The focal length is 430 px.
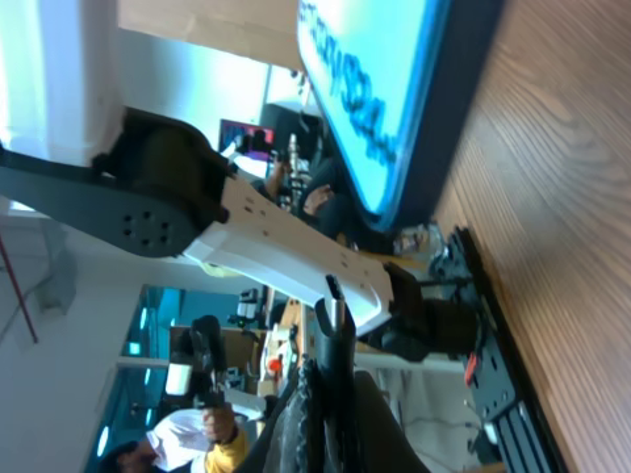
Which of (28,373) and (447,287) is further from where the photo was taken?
(28,373)

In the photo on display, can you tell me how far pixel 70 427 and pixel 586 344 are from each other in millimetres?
4731

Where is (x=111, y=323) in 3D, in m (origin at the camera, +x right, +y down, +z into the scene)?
(-2.167, 0.932, 4.698)

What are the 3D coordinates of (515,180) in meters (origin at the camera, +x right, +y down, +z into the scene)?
(0.234, -0.065, 0.481)

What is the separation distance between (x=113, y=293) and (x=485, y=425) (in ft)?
16.614

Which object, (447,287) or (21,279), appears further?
(21,279)

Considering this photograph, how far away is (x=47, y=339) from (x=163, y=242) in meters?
4.933

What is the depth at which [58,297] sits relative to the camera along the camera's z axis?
467.9cm

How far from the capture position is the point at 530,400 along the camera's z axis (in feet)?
1.323

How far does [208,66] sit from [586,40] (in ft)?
11.162

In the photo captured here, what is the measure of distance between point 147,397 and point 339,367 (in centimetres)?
490.3

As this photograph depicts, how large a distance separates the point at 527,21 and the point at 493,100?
0.100 m

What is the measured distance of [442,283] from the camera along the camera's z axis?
1.696 feet

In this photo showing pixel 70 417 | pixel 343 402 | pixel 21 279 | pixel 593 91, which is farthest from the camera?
pixel 21 279

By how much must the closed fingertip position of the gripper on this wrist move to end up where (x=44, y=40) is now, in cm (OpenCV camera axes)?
(-14.8, -13.7, 13.6)

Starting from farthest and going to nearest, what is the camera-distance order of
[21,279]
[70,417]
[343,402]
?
[21,279] → [70,417] → [343,402]

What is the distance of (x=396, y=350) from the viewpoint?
458 mm

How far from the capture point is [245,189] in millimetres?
358

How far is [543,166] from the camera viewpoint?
1.433 ft

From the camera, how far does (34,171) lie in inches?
10.64

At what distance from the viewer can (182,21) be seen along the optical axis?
78.8 centimetres

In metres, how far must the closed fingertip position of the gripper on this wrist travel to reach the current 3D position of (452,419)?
2.185

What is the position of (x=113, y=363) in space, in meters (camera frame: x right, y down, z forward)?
(-2.032, 1.285, 4.459)

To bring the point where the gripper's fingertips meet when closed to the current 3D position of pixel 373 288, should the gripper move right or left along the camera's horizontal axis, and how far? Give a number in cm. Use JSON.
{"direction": "right", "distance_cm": 5.1}

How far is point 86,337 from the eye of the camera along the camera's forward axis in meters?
4.548

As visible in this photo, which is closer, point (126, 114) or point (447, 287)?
point (126, 114)

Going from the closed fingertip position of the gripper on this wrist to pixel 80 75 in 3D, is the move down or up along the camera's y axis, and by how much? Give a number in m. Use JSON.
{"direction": "up", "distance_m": 0.125}
